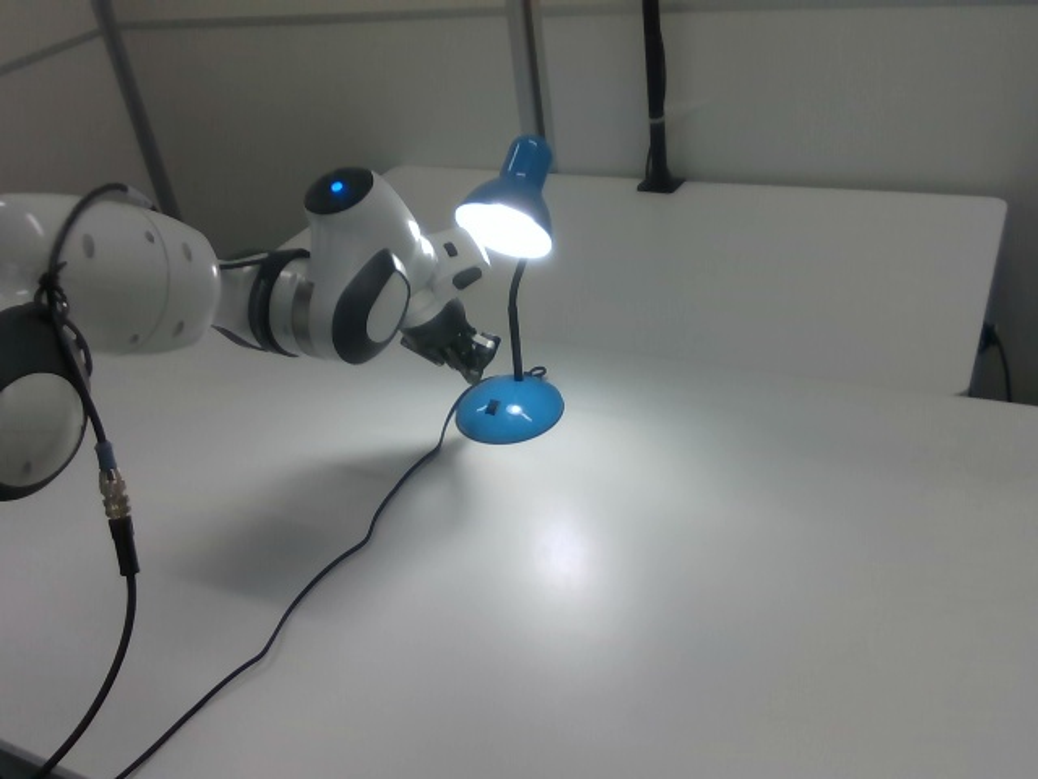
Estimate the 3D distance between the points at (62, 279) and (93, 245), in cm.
3.2
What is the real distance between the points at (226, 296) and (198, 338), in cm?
18.3
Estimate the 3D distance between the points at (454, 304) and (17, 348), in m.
0.558
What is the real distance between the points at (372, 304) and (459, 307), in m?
0.190
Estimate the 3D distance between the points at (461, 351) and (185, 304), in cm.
45.4
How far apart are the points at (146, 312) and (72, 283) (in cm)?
6.0
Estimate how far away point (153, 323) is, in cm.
68.7
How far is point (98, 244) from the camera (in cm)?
64.1
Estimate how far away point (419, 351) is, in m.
1.160
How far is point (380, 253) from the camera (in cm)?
92.1
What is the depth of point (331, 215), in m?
0.895
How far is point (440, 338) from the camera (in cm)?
106.9
